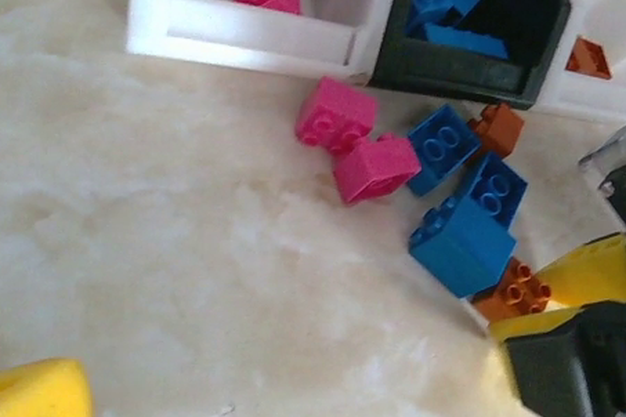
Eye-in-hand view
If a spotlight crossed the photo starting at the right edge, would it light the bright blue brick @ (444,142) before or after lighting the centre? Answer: before
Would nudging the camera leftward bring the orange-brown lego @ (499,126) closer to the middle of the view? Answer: no
